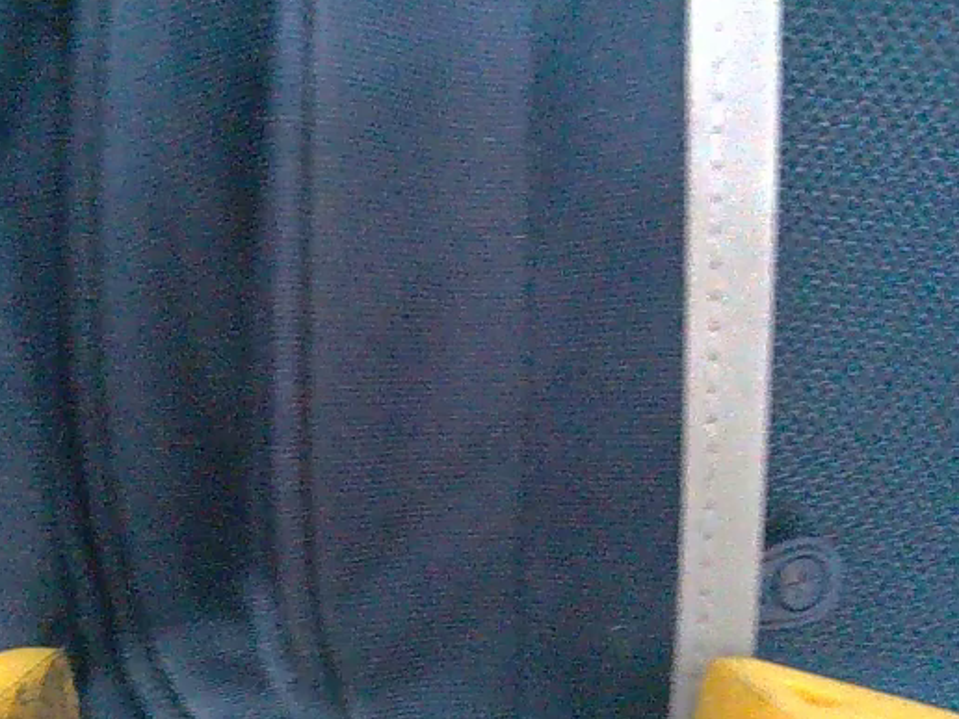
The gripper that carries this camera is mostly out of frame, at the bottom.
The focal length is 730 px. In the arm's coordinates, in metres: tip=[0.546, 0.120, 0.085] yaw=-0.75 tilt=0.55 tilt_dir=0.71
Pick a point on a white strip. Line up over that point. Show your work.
White strip: pixel (733, 71)
Spot straight below the gripper: (380, 666)
Error right in the picture: about 0.039 m
Error up in the picture: about 0.074 m
Picture right, in the arm's axes = (cos(yaw), sin(yaw)) = (cos(-0.75), sin(-0.75)) = (0.732, -0.682)
Picture up, in the arm's axes = (-sin(yaw), cos(yaw)) = (0.682, 0.732)
Move = error right * picture right + error up * picture up = 0.039 * (0.732, -0.682) + 0.074 * (0.682, 0.732) = (0.079, 0.028) m
New position = tip + move = (0.546, 0.120) + (0.079, 0.028) = (0.625, 0.148) m
Length of the move = sqrt(0.079^2 + 0.028^2) = 0.084 m
Lined up before the move (within 0.02 m)? 0.084 >= 0.02, so no
